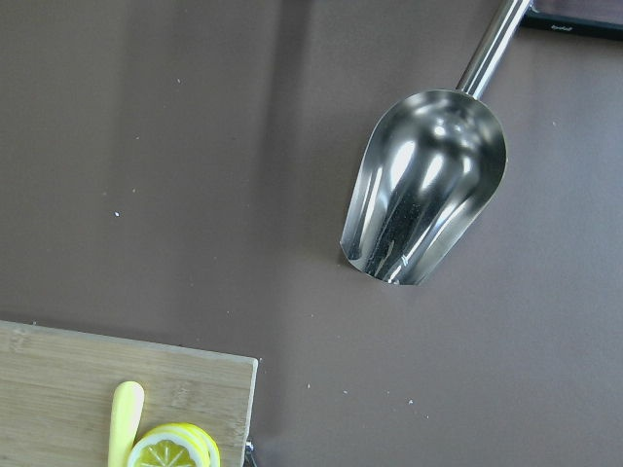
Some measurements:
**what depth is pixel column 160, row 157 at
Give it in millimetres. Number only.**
365

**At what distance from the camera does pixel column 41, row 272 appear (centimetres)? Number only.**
36.6

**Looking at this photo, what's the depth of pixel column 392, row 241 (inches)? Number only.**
13.4

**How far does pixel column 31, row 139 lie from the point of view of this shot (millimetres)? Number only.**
368

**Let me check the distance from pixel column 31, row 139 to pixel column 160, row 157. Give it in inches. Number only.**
4.3

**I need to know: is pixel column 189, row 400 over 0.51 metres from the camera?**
no

